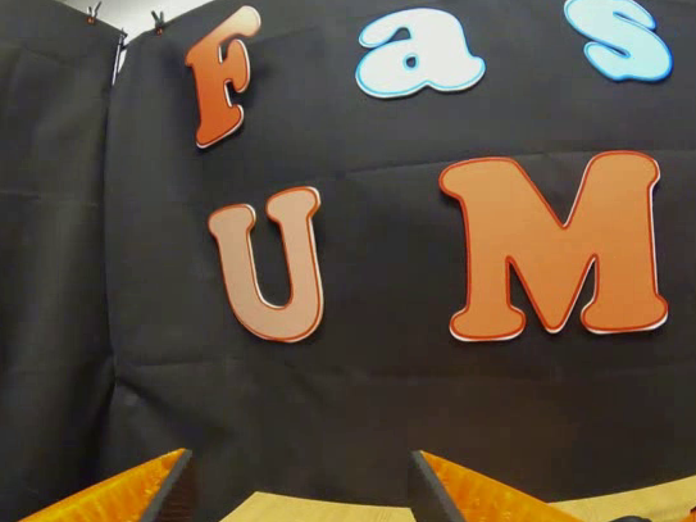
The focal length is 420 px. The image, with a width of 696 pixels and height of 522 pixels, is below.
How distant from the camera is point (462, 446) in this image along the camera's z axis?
64.8 centimetres

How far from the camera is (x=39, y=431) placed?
58.9 centimetres

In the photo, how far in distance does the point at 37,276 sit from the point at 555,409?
105.2 centimetres

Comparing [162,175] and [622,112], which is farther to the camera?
[162,175]

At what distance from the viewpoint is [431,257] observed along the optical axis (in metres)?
0.66

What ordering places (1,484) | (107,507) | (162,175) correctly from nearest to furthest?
(107,507) < (1,484) < (162,175)

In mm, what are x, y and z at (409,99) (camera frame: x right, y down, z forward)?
(112, -319, 660)

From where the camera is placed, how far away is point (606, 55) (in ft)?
1.84

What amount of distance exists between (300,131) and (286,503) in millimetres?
847

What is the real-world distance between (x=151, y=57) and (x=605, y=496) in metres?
1.59

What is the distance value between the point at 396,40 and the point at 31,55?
0.90 meters

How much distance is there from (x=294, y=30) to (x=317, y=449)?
38.51 inches

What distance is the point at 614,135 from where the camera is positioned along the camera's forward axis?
22.44 inches

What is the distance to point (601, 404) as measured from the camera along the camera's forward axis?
1.886 feet

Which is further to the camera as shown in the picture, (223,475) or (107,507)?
(223,475)

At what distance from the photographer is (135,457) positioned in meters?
0.73

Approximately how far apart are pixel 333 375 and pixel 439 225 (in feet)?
1.12

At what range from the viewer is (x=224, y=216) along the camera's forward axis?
762 millimetres

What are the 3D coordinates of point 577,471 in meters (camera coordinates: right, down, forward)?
(0.446, 0.432, 0.586)

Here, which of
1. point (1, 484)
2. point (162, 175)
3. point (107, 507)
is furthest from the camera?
point (162, 175)

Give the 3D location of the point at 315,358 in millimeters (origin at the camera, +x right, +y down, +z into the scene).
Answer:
(-55, 195, 702)

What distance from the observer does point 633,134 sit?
0.56 m
